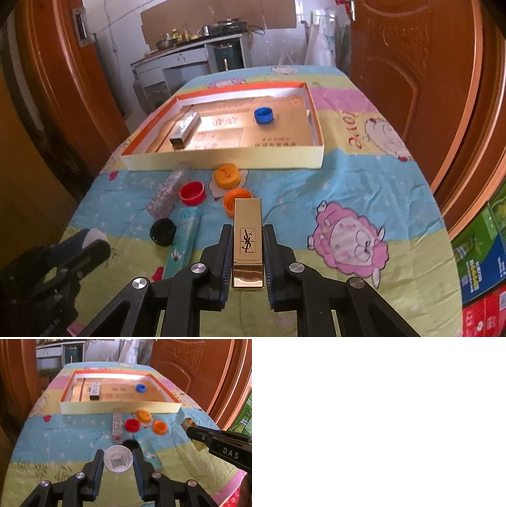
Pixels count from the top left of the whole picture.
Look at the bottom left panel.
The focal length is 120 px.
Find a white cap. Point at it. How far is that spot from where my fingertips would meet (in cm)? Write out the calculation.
Where the fingertips would meet: pixel (118, 452), depth ≈ 13.1 cm
White cap: pixel (118, 458), depth ≈ 11.6 cm
Forward = object depth − fingertip depth = 11.6 − 13.1 = -1.5 cm
Right of the fingertips ≈ -0.1 cm
Down from the fingertips ≈ 0.2 cm
Straight-line distance = √(forward² + right² + down²) = √((-1.5)² + (-0.1)² + 0.2²) = 1.5 cm
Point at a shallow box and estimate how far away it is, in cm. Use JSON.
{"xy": [120, 405], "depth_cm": 25.6}
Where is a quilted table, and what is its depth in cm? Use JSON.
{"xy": [73, 433], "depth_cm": 20.8}
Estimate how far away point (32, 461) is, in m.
0.147
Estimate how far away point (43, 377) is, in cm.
152.8
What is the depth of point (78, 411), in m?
0.246
